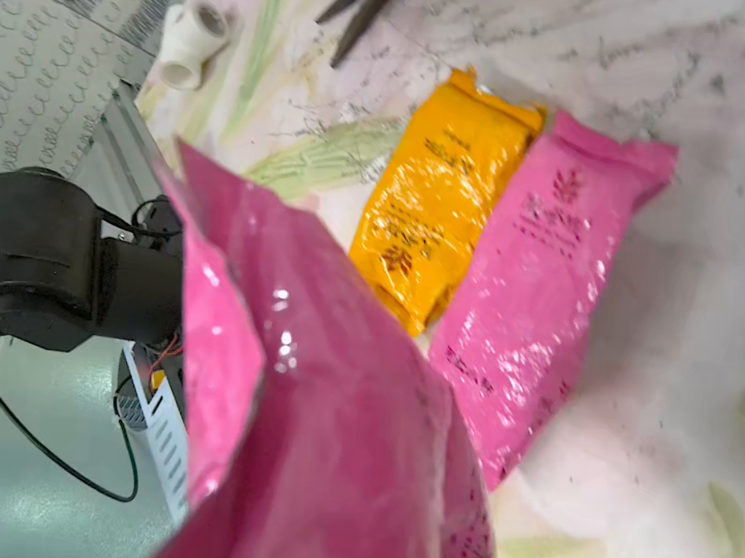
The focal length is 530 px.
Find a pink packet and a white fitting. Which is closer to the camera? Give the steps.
Pink packet: at (513, 329), depth ≈ 19.5 cm
White fitting: at (192, 24), depth ≈ 42.6 cm
Comparison: 19.5 < 42.6
Closer to the camera: pink packet
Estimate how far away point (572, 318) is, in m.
0.181
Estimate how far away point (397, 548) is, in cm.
6.5
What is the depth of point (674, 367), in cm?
19.2
